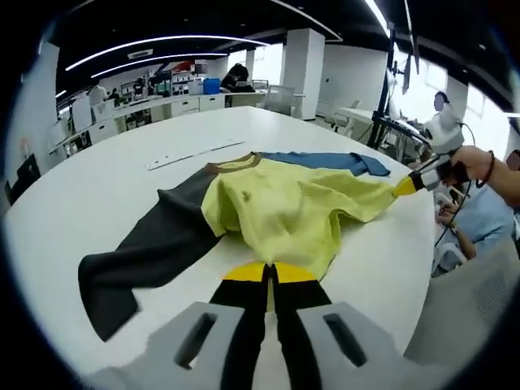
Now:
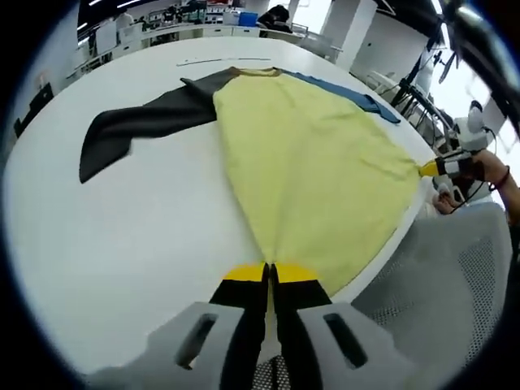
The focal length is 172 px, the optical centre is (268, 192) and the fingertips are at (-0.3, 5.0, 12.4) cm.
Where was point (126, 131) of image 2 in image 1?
[120, 282]
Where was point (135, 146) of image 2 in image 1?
[140, 301]
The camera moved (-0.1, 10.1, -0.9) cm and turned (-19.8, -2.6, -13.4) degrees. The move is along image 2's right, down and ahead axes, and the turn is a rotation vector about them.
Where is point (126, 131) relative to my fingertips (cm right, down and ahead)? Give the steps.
In image 1: (120, 282)
Lens distortion: too large to triangulate
Estimated depth ≈ 15.8 cm
Right of the camera ≈ -18.7 cm
Down from the camera ≈ -8.0 cm
From the fingertips = (right, down, depth) - fingertips = (-18.7, -8.0, 15.8) - (-0.3, 5.0, 12.4) = (-18.4, -13.0, 3.4) cm
If I closed now, would that point be between the fingertips? no
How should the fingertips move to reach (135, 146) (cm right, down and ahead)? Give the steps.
In image 1: (140, 301)
Lens distortion: too large to triangulate
Estimated depth ≈ 15.6 cm
Right of the camera ≈ -16.0 cm
Down from the camera ≈ -5.5 cm
From the fingertips = (right, down, depth) - fingertips = (-16.0, -5.5, 15.6) - (-0.3, 5.0, 12.4) = (-15.7, -10.5, 3.2) cm
If I closed now, would that point be between the fingertips? no
